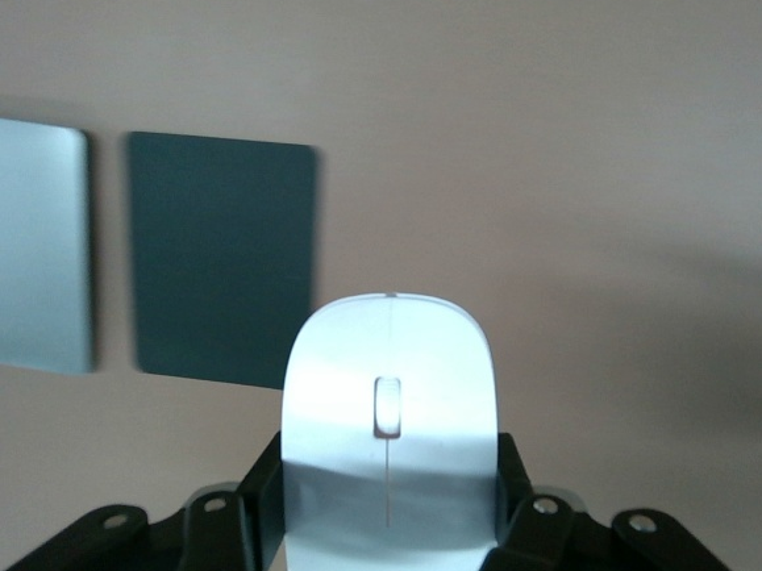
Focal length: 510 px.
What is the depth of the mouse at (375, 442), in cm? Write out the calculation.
Physical span ≈ 5.5 cm
Edges: (282, 442), (495, 442)
Apparent span = 495 − 282 = 213 px
Distance = focal length × physical span ÷ apparent span = 510 × 5.5 ÷ 213 = 13.2 cm
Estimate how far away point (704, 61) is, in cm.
36.4
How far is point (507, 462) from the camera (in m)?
0.138
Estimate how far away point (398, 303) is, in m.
0.133
